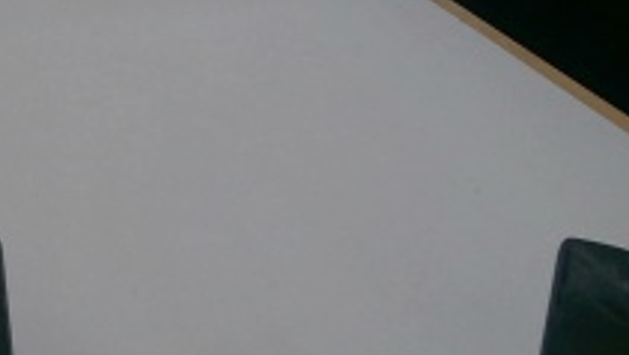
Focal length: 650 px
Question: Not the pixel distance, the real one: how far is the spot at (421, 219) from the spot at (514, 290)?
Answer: 4.3 centimetres

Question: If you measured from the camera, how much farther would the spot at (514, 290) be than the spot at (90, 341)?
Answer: 9.4 centimetres

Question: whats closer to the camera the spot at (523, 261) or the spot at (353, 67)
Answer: the spot at (523, 261)

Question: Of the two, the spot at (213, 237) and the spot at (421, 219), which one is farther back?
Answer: the spot at (421, 219)

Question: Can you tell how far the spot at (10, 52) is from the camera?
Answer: 24.1 centimetres

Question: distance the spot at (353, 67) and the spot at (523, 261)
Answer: 13.7 centimetres

